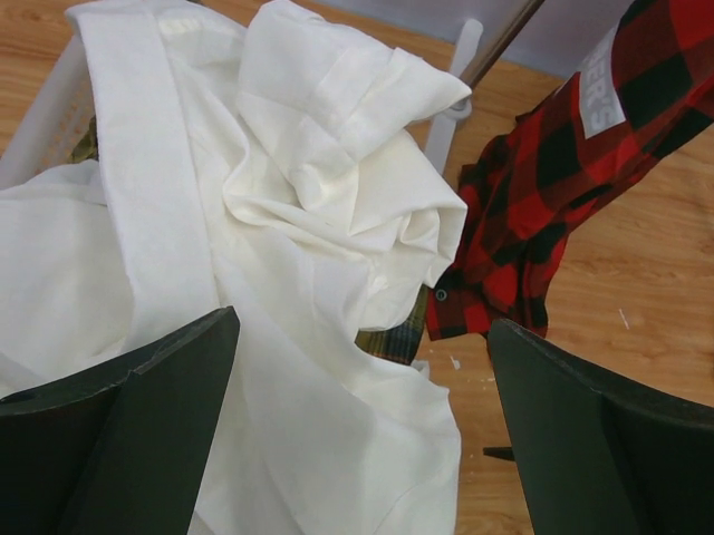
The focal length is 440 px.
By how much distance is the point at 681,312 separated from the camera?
1.880 ft

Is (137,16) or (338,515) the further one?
(137,16)

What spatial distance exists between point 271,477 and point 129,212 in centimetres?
13.1

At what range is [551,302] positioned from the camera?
0.507 metres

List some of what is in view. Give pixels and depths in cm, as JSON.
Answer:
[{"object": "yellow-and-green plaid shirt", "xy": [396, 340], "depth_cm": 27.4}, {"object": "white shirt", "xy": [302, 213], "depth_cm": 22.9}, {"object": "container", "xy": [45, 117], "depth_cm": 29.1}]

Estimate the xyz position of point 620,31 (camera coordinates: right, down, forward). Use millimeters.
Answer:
(161, -150, 269)

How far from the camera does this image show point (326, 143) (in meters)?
0.225

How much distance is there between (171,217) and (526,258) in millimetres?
345

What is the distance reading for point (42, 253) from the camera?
205 mm

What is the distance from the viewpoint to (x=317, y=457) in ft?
0.613

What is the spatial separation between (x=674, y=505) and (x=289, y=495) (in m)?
0.152

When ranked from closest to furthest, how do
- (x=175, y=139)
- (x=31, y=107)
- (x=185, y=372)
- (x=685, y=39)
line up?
(x=185, y=372), (x=175, y=139), (x=685, y=39), (x=31, y=107)

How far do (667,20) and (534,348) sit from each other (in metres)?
0.243

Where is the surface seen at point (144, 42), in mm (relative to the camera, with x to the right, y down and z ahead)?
(-112, -117, 220)

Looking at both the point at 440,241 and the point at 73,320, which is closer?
the point at 73,320

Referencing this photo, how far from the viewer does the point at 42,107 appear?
0.292 meters

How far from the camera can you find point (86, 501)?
7.2 cm

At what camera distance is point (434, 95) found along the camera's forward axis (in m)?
0.239
